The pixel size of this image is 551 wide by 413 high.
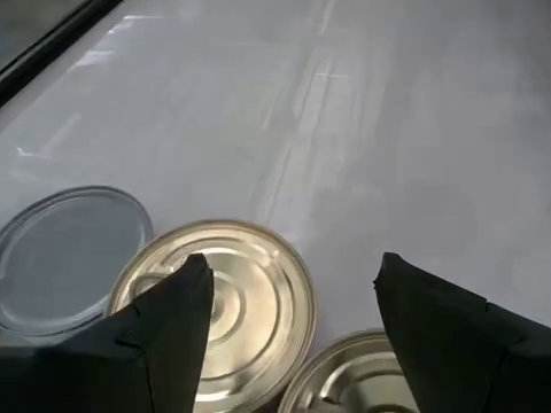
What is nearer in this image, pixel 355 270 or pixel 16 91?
pixel 355 270

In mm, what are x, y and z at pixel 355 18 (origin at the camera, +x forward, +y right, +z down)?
(392, 83, -196)

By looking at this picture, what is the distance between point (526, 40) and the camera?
352 millimetres

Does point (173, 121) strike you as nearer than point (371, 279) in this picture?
No

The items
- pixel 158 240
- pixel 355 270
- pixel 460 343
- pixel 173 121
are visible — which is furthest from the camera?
pixel 173 121

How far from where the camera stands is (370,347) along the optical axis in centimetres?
13.9

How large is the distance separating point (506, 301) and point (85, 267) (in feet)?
0.698

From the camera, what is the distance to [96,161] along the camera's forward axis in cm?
26.8

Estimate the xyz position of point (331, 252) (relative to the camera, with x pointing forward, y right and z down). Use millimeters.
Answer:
(214, 32, 27)

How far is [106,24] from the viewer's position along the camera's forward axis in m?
0.408

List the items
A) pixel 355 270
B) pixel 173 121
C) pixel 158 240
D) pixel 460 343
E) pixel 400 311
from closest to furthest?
pixel 460 343
pixel 400 311
pixel 158 240
pixel 355 270
pixel 173 121

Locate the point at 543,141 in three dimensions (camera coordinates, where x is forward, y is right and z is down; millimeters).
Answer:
(267, 188, -45)

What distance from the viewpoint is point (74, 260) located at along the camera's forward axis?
0.178m

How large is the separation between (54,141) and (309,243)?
217mm

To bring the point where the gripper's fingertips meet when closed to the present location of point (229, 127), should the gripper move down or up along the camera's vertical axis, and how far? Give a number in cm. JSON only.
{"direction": "up", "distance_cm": 8.1}

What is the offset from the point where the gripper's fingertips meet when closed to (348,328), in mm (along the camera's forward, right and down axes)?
(77, 31, 41)

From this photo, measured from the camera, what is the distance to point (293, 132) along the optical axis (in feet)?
0.925

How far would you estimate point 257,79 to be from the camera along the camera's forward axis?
1.073 ft

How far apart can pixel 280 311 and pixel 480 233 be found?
14.0 cm

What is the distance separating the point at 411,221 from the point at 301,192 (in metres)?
0.070

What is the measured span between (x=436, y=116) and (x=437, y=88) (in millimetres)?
37

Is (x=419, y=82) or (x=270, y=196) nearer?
(x=270, y=196)

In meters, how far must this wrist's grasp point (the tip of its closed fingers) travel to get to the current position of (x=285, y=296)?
0.047

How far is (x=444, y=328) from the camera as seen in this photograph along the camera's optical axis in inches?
2.91

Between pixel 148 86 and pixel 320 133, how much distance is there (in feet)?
0.534

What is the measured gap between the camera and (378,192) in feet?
0.795

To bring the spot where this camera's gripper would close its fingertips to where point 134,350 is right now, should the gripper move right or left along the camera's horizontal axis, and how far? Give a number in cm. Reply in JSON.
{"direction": "left", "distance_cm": 2.7}
